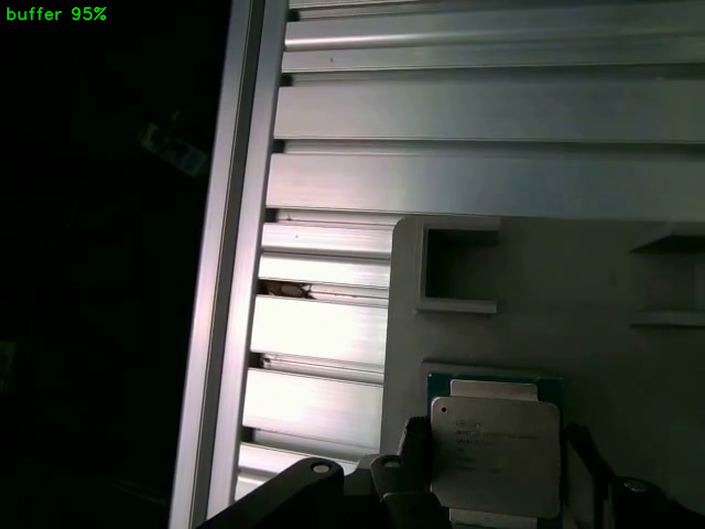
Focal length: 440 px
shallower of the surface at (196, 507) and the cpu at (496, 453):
the cpu at (496, 453)
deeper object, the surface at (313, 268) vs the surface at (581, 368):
the surface at (313, 268)
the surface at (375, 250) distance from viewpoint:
19.6 centimetres
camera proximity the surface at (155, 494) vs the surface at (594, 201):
the surface at (594, 201)
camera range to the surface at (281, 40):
21.1 centimetres
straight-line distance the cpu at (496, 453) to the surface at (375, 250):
10.1 centimetres
